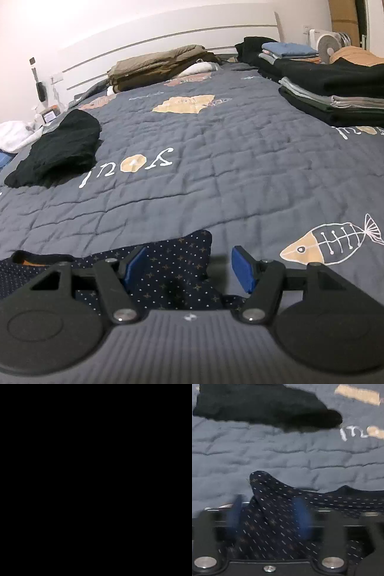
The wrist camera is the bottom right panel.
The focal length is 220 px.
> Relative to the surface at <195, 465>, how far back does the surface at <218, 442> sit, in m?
0.068m
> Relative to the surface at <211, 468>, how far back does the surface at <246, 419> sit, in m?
0.141m
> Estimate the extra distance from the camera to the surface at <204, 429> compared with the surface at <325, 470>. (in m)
0.079m
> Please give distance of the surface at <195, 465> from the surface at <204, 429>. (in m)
0.140m
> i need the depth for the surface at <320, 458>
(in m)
0.389m
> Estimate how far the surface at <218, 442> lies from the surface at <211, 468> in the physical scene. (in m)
0.090m
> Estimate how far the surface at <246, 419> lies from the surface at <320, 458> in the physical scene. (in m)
0.201m
